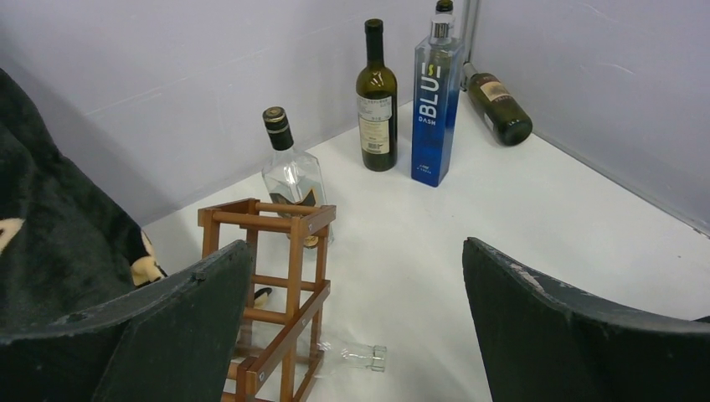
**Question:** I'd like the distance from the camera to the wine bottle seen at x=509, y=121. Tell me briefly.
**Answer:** About 73.6 cm.

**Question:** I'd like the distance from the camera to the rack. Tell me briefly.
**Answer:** About 38.2 cm.

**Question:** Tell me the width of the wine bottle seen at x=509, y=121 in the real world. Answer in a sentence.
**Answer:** I'd estimate 7.4 cm.

